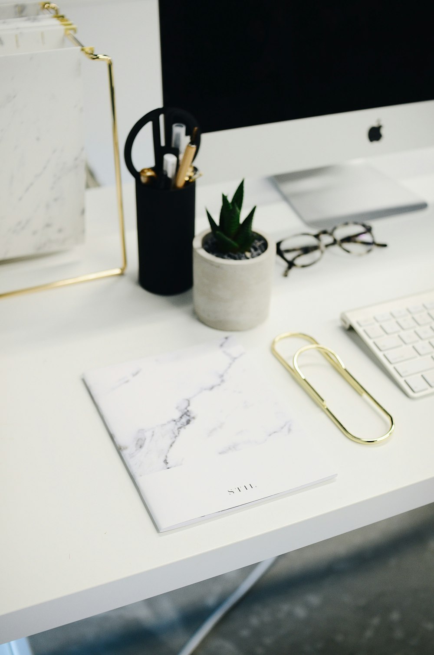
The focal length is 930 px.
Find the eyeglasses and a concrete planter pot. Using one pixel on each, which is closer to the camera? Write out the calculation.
Eyeglasses: at (318, 245), depth ≈ 101.9 cm
Concrete planter pot: at (231, 287), depth ≈ 86.0 cm
Depths: 86.0 < 101.9
Closer: concrete planter pot
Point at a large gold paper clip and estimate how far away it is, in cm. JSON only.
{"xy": [340, 370], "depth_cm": 84.7}
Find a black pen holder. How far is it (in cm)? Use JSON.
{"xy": [163, 210], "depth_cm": 87.7}
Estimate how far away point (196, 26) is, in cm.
89.3
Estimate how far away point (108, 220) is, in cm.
106.2
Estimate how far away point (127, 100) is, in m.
1.241
